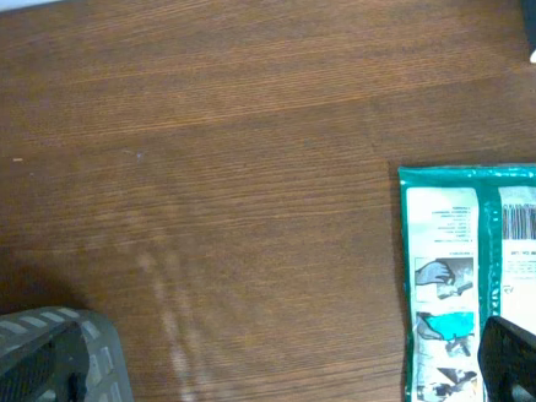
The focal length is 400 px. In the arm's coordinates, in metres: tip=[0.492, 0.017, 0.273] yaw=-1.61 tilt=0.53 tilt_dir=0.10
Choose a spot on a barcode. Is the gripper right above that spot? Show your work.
Barcode: pixel (523, 227)
Going straight down, the gripper lands at: (307, 257)
Error right in the image ≈ 0.189 m
Error up in the image ≈ 0.030 m
Image right, in the arm's axes = (cos(yaw), sin(yaw)) = (cos(-1.61), sin(-1.61)) = (-0.039, -0.999)
Image up, in the arm's axes = (-sin(yaw), cos(yaw)) = (0.999, -0.039)
Move = error right × image right + error up × image up = 0.189 × (-0.039, -0.999) + 0.030 × (0.999, -0.039) = (0.023, -0.190) m
Goal = tip + move = (0.492, 0.017) + (0.023, -0.190) = (0.515, -0.173) m
Length of the move = √(0.023² + (-0.190)²) = 0.191 m
Lined up (within 0.02 m)? 0.191 ≥ 0.02, so no
